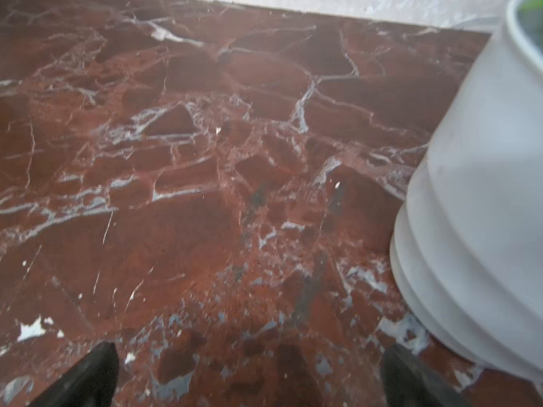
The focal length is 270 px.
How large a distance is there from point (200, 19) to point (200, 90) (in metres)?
0.139

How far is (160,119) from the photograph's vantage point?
215 mm

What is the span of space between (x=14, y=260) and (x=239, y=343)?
5.26 inches

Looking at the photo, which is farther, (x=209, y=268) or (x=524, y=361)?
(x=209, y=268)

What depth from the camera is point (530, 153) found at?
75 millimetres

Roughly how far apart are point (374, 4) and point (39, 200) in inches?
17.09

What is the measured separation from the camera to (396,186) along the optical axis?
0.205 m

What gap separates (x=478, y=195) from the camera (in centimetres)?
9.1

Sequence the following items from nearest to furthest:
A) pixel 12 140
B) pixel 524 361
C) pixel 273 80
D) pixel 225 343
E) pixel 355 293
pixel 524 361 < pixel 225 343 < pixel 355 293 < pixel 12 140 < pixel 273 80

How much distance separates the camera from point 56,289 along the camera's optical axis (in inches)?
5.25

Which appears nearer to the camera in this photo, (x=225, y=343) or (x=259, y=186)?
(x=225, y=343)

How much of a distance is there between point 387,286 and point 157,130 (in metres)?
0.192

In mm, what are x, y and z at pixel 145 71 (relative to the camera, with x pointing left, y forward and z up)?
(124, 251, 121)

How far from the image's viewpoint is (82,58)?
0.251 m

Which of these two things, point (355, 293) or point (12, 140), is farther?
point (12, 140)

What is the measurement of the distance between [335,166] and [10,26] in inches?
14.94

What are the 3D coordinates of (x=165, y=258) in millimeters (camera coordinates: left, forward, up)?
(62, 151, -30)

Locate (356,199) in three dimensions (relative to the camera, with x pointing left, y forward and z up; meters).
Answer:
(-0.058, 0.194, 0.003)

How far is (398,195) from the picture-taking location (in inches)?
7.91

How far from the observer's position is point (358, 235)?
17.8 cm

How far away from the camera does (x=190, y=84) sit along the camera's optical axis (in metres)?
0.246

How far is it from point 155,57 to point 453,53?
33.6cm

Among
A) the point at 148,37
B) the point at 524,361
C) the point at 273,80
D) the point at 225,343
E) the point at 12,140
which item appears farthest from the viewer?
the point at 148,37
